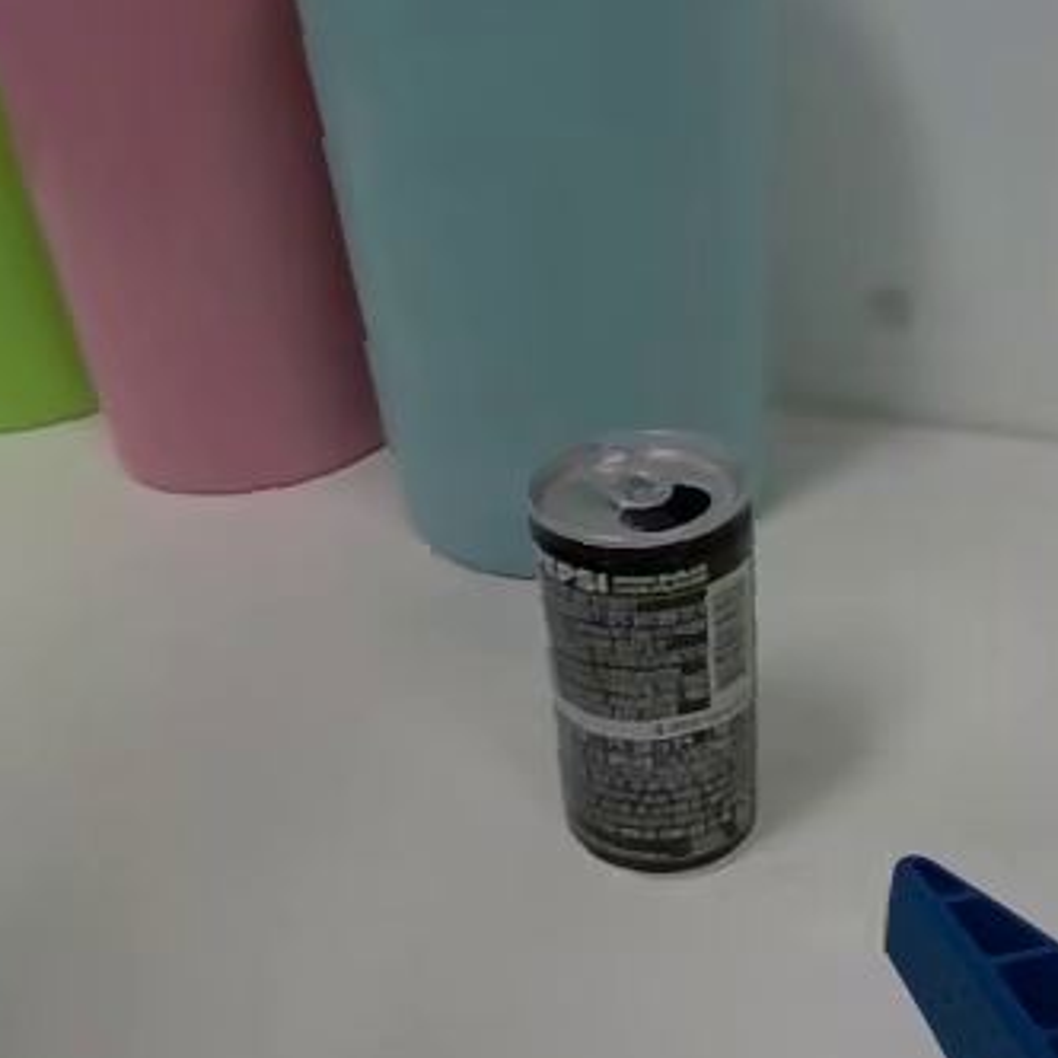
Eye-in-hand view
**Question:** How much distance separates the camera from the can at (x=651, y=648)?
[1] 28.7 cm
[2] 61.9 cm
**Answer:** 1

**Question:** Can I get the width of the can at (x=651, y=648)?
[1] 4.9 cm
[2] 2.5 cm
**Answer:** 1

